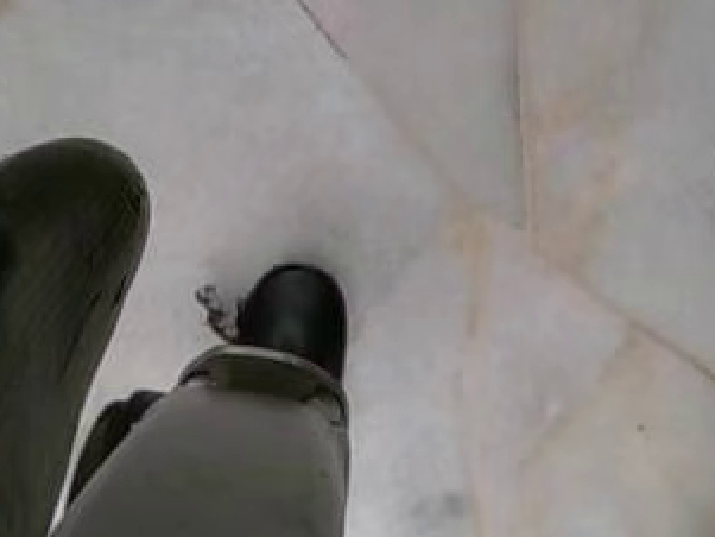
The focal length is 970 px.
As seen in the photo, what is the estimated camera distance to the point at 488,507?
66.9cm

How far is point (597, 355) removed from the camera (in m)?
0.654

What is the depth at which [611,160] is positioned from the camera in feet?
2.085

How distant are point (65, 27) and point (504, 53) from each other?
0.290 meters

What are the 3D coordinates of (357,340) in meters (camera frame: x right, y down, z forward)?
(0.000, 0.047, 0.649)

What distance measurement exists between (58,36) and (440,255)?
0.291 meters

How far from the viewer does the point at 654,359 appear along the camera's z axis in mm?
656

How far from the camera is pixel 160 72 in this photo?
0.618 meters

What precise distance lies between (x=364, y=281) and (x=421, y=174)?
0.080 m

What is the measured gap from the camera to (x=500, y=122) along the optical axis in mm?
630

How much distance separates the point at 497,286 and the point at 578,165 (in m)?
0.096

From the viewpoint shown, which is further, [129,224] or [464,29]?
[464,29]

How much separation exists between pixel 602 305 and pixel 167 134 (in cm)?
31.0

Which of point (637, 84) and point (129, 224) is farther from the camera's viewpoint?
point (637, 84)

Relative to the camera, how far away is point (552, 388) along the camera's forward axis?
657 millimetres

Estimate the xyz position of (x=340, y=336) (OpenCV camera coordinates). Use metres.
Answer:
(-0.011, 0.042, 0.621)

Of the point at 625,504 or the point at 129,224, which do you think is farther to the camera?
the point at 625,504

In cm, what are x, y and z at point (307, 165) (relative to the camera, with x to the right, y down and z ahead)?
(-3.3, -6.9, 63.0)

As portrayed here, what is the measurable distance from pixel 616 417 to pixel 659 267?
0.105m

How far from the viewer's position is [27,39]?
612 millimetres

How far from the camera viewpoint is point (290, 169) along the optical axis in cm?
63.1
